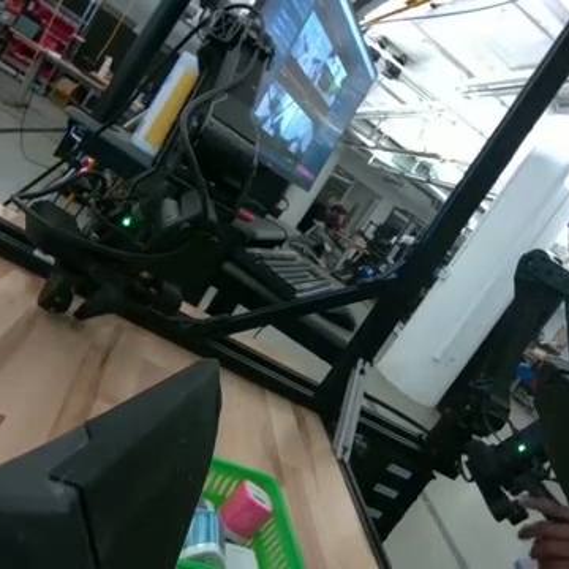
### Along the approach vector, what's the offset from the TCP to the green basket at (x=274, y=542)? Report lengths in inches. Format: JSON
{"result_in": 7.5}

### How far should you strafe to line up with the green basket at (x=274, y=542)? Report lengths in inches. Format: JSON Use signs: + is right.
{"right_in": -2.1}

